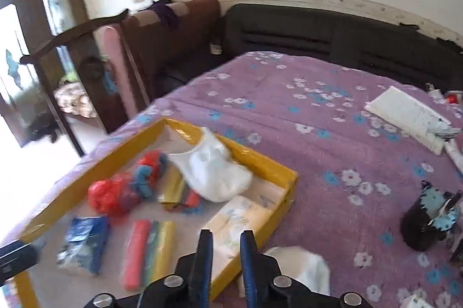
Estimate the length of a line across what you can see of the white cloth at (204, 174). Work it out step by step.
Physical size ≈ 6.7 cm
Endpoints: (191, 188), (229, 150)
Apparent size = √((229 - 191)² + (188 - 150)²) = 54 px
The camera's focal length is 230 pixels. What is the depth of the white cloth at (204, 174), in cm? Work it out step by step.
Distance = focal length × physical size / apparent size = 230 × 6.7 / 54 = 28.5 cm
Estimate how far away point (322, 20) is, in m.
1.109
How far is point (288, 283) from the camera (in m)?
0.074
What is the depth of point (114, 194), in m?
0.256
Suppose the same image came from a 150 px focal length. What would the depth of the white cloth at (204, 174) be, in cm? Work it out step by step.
Distance = focal length × physical size / apparent size = 150 × 6.7 / 54 = 18.6 cm
